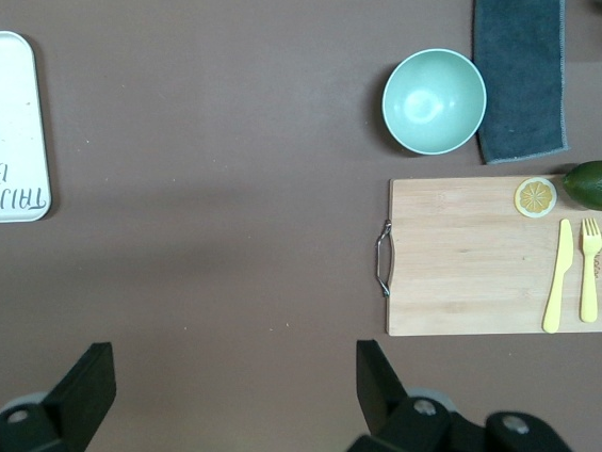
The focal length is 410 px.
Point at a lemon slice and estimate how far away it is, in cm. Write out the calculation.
Location: (534, 195)
Endpoints: (515, 197), (556, 197)
Size in pixels = 556 - 515 = 41 px
True size ≈ 5.9 cm
Depth = focal length · true size / size in pixels = 410 · 5.9 / 41 = 59.0 cm
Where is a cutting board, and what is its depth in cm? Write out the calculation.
Location: (475, 260)
Endpoints: (492, 177), (496, 333)
Size in pixels = √((496 - 492)² + (333 - 177)²) = 156 px
True size ≈ 23.6 cm
Depth = focal length · true size / size in pixels = 410 · 23.6 / 156 = 62.0 cm
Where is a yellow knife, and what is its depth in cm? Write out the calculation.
Location: (565, 249)
Endpoints: (550, 333), (570, 221)
Size in pixels = √((570 - 550)² + (333 - 221)²) = 114 px
True size ≈ 17.0 cm
Depth = focal length · true size / size in pixels = 410 · 17.0 / 114 = 61.1 cm
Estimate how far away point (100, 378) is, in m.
0.137
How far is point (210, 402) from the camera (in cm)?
65.1
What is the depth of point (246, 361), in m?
0.639
